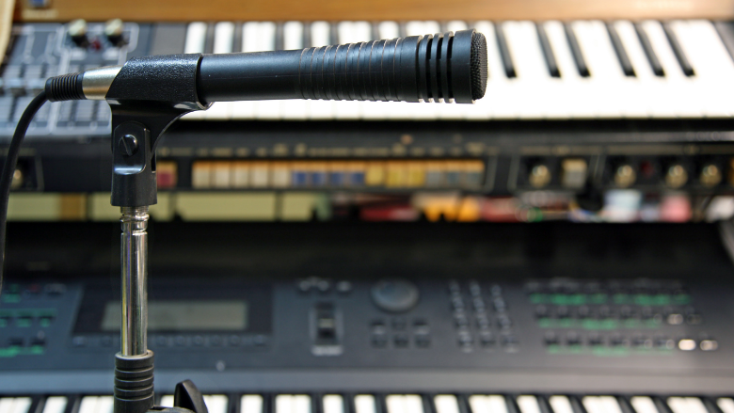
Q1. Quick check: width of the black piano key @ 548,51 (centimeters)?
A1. My estimate is 1.1 centimeters.

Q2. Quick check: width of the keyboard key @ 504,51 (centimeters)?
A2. My estimate is 1.0 centimeters.

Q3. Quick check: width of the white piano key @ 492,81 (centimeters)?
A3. My estimate is 2.1 centimeters.

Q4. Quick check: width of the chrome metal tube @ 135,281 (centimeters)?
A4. My estimate is 1.5 centimeters.

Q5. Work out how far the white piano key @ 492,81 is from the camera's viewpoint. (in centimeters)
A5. Around 91.3 centimeters.

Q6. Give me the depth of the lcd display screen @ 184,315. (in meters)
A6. It's roughly 0.901 meters from the lens.

